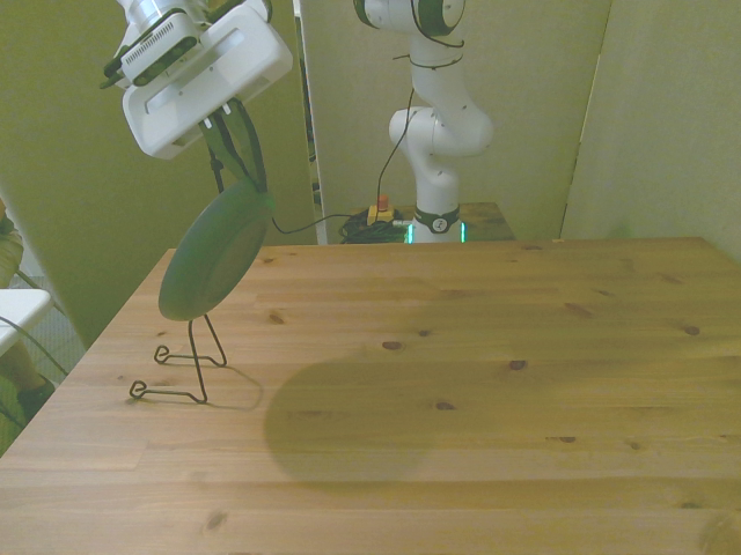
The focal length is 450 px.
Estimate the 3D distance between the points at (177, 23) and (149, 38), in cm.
3.4
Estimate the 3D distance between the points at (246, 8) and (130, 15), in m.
0.123
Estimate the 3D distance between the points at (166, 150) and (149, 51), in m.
0.102
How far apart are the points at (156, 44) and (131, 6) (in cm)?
4.8
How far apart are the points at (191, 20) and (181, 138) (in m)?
0.124
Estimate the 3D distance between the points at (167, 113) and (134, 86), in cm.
4.4
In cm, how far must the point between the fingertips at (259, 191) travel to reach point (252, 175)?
2.0
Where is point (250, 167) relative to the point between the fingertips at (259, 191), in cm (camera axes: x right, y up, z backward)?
-0.7, 2.4, 1.3
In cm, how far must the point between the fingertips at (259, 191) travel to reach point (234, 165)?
3.7
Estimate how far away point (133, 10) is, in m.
0.460
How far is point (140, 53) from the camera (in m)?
0.469
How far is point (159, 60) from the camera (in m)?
0.484
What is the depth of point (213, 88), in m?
0.473
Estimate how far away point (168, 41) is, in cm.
46.4
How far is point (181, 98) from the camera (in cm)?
48.5
